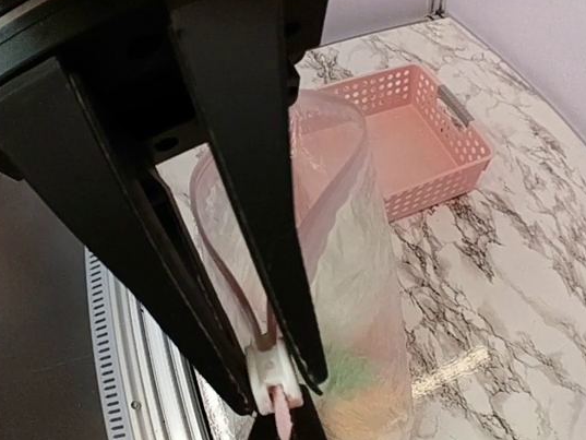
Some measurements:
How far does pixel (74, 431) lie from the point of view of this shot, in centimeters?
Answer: Pixel (74, 431) sits about 38.2 centimeters away.
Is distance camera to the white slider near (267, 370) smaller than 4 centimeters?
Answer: nope
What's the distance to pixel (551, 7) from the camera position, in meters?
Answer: 0.480 meters or so.
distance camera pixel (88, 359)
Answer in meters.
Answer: Roughly 0.435 meters.
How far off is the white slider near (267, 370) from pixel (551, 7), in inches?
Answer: It's about 29.0 inches.
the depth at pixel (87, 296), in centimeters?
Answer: Estimated at 48.6 centimeters.
